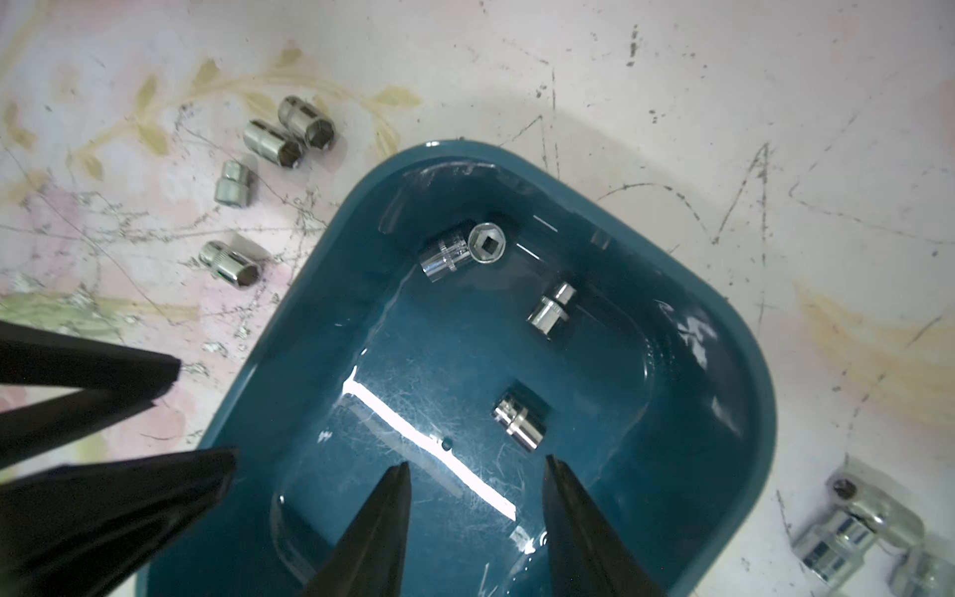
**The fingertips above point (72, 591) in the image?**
yes

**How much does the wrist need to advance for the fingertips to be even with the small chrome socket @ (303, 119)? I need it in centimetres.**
about 13.4 cm

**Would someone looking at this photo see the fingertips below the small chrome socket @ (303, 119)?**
yes

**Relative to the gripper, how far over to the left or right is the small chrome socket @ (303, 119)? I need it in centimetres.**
left 9.2 cm

